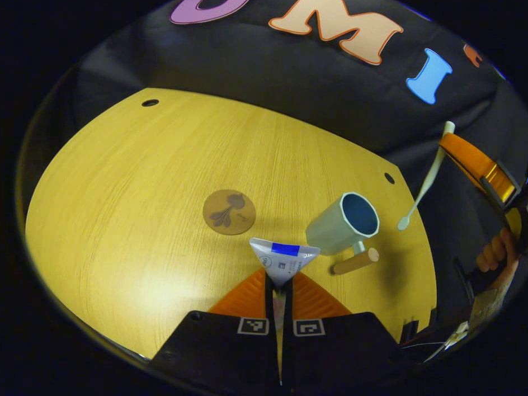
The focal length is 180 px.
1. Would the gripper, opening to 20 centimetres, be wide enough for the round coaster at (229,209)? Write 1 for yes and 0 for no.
1
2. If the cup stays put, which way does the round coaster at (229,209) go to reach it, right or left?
right
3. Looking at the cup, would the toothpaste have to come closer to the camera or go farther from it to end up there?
farther
